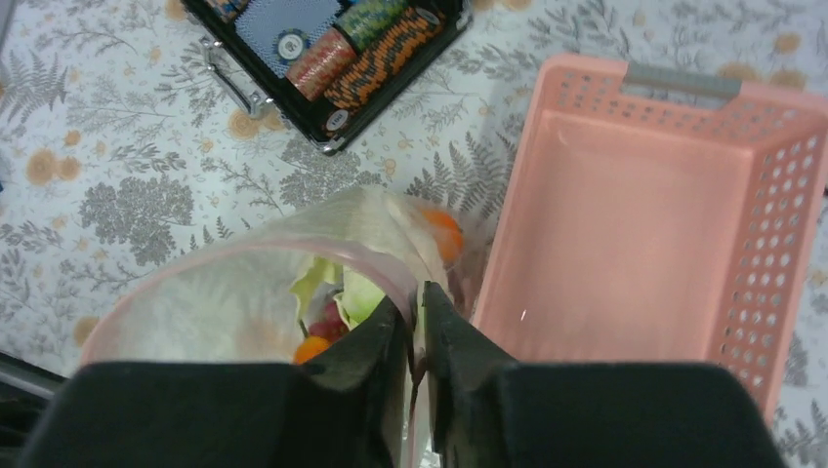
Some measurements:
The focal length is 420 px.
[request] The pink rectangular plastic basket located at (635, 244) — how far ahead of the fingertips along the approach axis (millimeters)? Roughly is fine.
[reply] 161 millimeters
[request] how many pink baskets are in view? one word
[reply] One
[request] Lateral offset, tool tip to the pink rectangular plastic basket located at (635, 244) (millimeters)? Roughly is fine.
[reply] Right by 199 millimeters
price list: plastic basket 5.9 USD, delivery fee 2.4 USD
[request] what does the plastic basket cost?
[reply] The plastic basket costs 5.9 USD.
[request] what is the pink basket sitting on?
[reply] a surface with a floral and fern pattern
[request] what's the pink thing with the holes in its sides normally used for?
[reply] It's normally used for holding, storing or carrying things.
